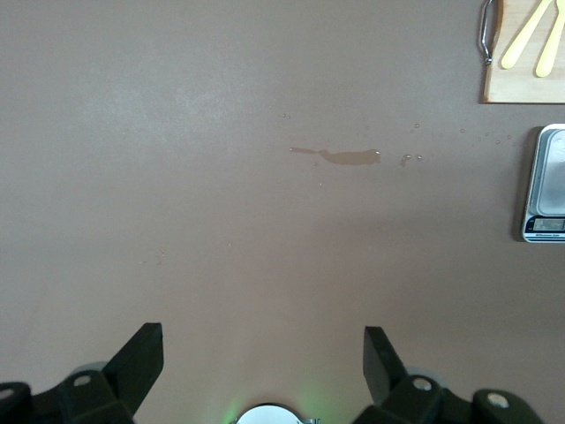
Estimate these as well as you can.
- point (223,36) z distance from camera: 550 mm.
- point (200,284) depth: 654 mm.
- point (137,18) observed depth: 545 mm.
